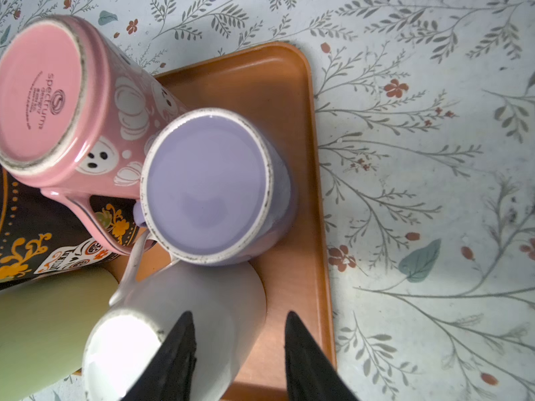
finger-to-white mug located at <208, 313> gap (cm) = 3
